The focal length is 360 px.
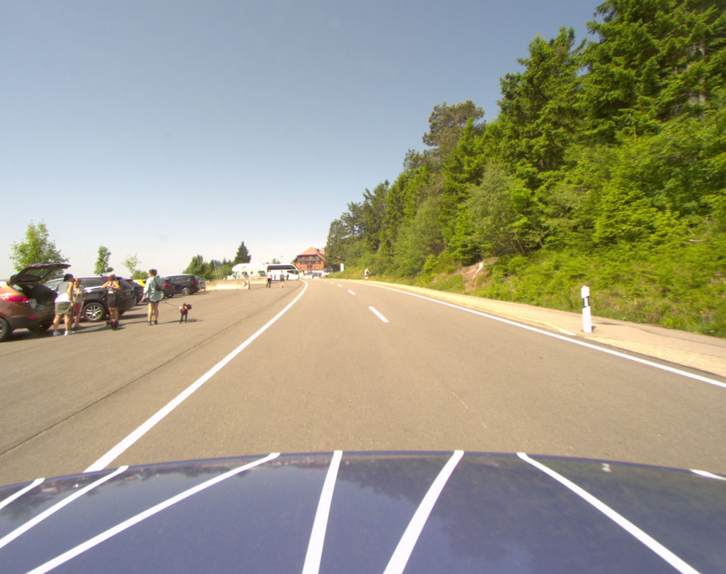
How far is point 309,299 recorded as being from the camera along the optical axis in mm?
19050

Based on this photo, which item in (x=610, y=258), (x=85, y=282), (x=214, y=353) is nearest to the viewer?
(x=214, y=353)

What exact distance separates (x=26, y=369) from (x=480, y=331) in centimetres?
984

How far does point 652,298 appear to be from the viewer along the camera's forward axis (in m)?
10.7

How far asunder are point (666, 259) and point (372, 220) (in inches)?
2475

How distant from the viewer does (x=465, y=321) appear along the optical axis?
11.1 metres

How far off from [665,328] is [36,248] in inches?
1067

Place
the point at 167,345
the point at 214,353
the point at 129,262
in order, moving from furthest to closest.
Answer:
the point at 129,262 > the point at 167,345 > the point at 214,353

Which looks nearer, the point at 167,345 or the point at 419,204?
the point at 167,345

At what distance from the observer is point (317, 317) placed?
12357 mm

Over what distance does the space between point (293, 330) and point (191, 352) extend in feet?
9.78

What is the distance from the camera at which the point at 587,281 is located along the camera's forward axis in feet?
46.3

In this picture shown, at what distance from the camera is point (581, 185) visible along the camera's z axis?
745 inches

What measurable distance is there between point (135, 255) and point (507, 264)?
32614 millimetres

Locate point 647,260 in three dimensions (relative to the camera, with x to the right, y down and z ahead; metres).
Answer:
(8.71, -0.84, 11.65)

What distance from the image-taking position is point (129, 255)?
32.9 meters

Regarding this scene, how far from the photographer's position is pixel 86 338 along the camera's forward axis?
31.2 ft

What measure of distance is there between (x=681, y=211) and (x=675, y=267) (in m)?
4.91

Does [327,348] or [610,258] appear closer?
[327,348]

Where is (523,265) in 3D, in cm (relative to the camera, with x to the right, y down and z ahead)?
(822, -113, 1915)

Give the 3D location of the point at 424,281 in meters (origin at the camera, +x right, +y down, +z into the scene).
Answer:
(5.15, -0.56, 31.12)

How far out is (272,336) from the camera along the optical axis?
346 inches

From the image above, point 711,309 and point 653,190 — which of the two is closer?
point 711,309
